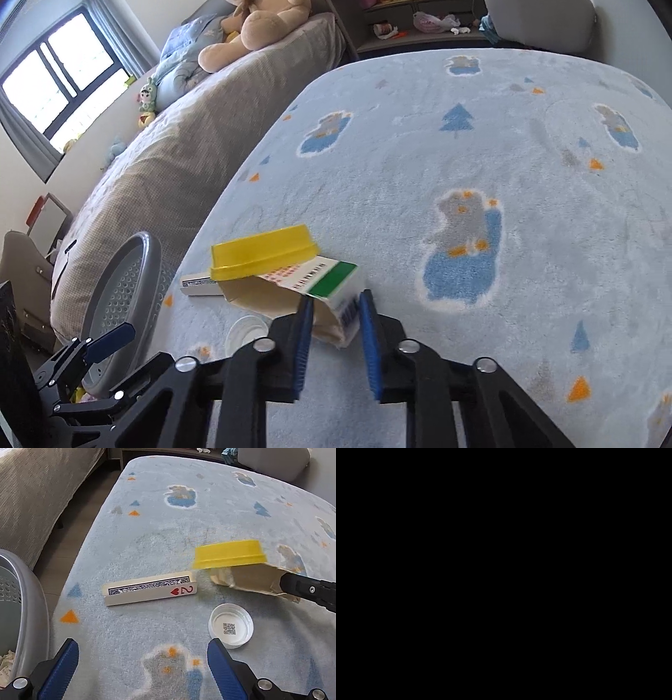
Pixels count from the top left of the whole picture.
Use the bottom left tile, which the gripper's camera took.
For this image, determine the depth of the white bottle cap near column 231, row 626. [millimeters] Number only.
168
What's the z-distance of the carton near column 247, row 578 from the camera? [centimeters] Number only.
15.9
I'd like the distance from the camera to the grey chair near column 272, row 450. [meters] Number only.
0.553
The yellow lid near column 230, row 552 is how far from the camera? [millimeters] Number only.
150
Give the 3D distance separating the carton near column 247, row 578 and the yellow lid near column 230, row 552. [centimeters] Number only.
3.0
